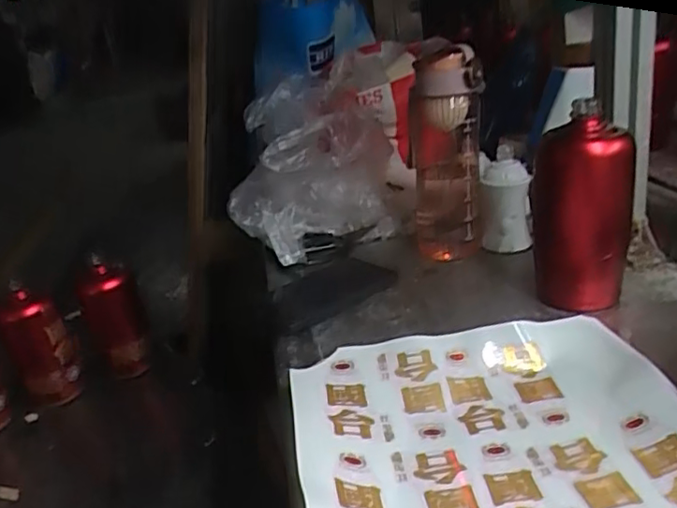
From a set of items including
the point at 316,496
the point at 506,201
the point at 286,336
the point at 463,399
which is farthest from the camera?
the point at 506,201

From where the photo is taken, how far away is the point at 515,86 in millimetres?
1070

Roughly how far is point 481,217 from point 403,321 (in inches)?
7.39

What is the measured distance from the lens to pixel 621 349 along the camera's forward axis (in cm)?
48.3

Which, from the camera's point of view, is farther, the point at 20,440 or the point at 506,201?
the point at 20,440

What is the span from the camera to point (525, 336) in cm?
52.2

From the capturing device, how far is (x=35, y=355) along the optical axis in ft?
2.743

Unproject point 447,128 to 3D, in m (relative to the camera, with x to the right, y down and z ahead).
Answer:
(0.124, -0.143, 0.707)

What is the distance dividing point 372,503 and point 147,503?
366 millimetres

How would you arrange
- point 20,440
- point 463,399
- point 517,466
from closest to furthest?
point 517,466 < point 463,399 < point 20,440

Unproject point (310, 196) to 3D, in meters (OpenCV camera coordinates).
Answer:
(-0.039, -0.080, 0.853)

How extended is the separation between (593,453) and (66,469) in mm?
629

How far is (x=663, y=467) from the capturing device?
0.393 m

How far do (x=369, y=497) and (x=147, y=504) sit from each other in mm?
360

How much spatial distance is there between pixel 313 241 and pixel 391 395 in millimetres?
366

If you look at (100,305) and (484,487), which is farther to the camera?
(100,305)

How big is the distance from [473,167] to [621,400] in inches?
12.77

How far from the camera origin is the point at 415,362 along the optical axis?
19.85 inches

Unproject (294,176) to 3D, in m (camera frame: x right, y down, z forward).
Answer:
(-0.058, -0.103, 0.815)

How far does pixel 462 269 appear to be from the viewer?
0.701m

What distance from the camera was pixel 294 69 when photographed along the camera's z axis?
42.22 inches

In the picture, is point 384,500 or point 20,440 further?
point 20,440

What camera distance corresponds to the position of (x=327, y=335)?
23.56 inches
